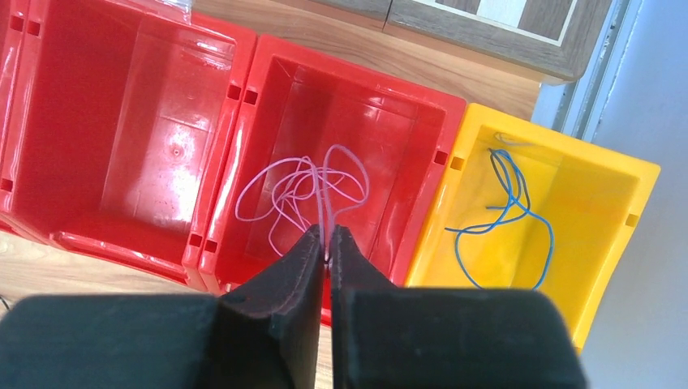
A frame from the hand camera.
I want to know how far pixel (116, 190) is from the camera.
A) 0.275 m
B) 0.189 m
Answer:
A
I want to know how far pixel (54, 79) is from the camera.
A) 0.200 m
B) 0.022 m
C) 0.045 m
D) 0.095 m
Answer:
A
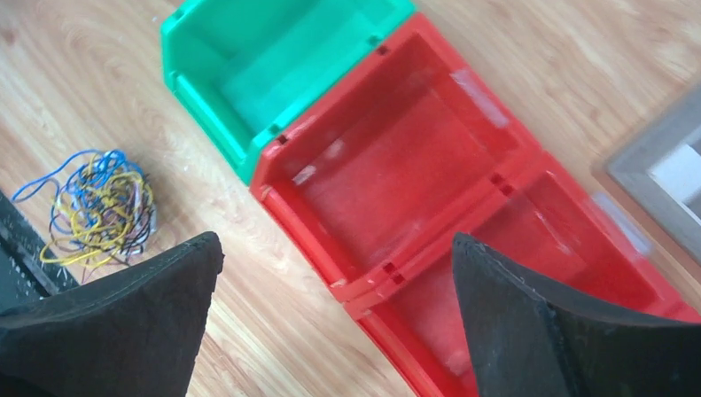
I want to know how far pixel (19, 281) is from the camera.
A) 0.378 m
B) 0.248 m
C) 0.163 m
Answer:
A
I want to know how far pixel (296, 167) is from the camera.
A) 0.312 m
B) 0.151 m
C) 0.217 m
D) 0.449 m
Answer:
A
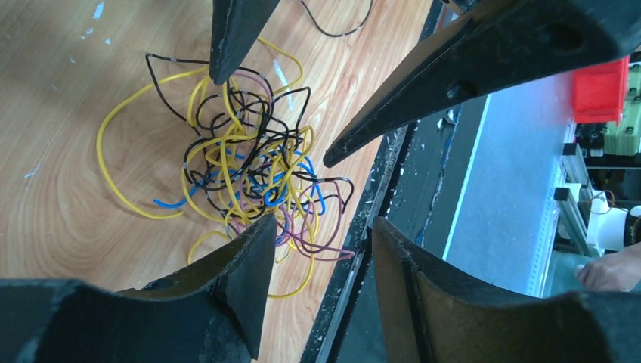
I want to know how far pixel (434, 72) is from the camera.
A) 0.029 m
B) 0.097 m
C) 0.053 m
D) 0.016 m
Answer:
B
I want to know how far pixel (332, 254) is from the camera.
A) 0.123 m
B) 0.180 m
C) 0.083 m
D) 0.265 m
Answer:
D
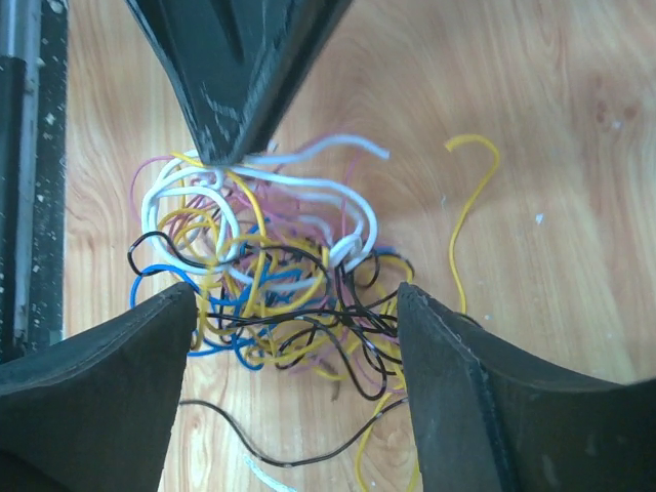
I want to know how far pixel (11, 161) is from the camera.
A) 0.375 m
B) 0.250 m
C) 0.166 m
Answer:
B
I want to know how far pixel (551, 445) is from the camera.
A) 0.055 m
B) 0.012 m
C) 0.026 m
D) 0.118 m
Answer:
A
